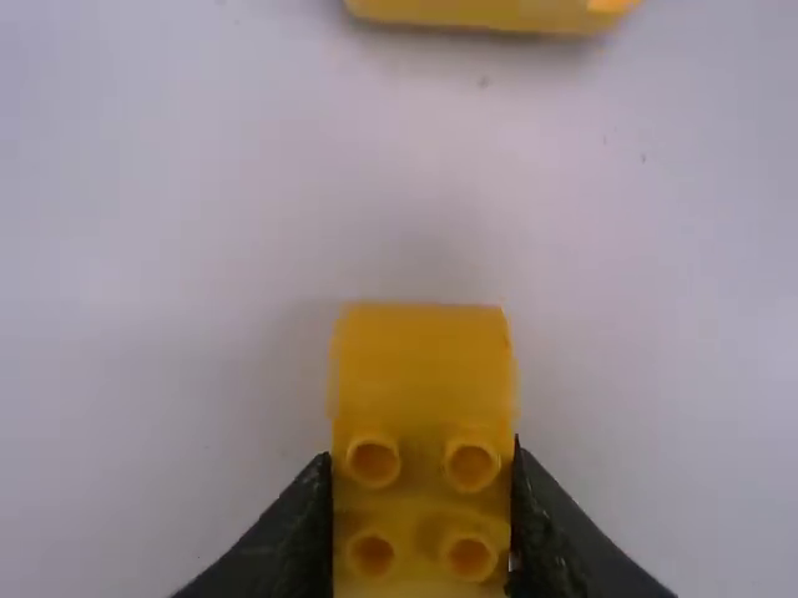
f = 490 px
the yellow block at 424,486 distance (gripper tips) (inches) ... 0.6
